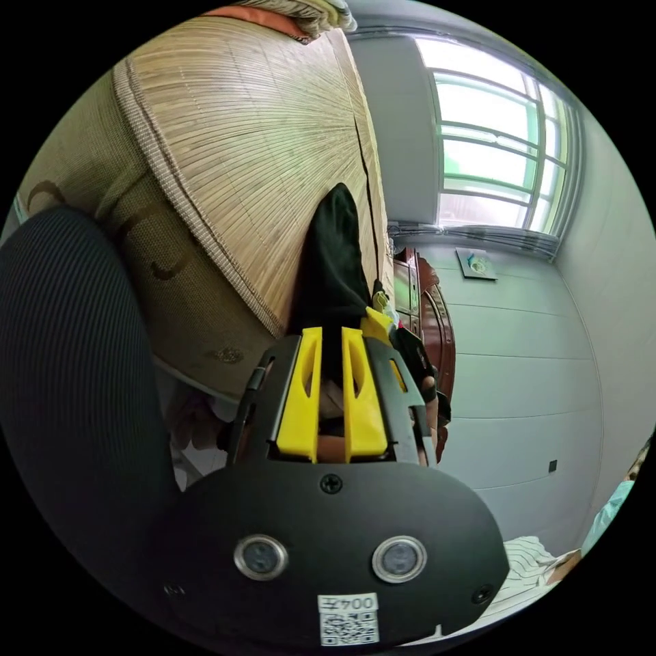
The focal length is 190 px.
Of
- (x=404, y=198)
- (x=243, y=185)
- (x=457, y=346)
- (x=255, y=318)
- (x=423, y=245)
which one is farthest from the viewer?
(x=423, y=245)

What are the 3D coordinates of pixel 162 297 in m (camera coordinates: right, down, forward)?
(-0.150, -0.033, 0.131)

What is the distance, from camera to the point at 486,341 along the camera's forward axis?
5.378 ft

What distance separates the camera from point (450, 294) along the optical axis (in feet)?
6.635

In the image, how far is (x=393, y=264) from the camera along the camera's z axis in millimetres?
2051

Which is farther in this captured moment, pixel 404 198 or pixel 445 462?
pixel 404 198

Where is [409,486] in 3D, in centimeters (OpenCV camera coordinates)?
(2.3, 4.5, 4.4)

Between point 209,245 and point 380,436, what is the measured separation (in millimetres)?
159

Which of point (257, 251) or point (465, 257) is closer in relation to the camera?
point (257, 251)

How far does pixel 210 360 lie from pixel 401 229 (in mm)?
2789

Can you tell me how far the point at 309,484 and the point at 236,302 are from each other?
0.538 feet

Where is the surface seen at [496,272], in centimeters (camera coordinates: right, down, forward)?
(225.3, -84.1, 197.1)

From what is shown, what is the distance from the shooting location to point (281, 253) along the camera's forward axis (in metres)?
0.211

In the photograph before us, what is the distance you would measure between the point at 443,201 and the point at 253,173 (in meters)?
2.959

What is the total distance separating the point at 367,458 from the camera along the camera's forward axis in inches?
2.38

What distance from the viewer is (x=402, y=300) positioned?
1.797 m

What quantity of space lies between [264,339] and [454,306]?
2.289 m

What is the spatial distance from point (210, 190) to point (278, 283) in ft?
0.405

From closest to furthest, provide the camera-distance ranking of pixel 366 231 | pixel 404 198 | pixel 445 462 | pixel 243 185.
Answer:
pixel 243 185, pixel 366 231, pixel 445 462, pixel 404 198

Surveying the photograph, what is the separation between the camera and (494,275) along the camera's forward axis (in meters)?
1.947

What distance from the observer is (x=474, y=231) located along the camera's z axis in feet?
6.818

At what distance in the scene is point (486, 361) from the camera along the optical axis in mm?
1543

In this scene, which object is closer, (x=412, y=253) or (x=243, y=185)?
(x=243, y=185)
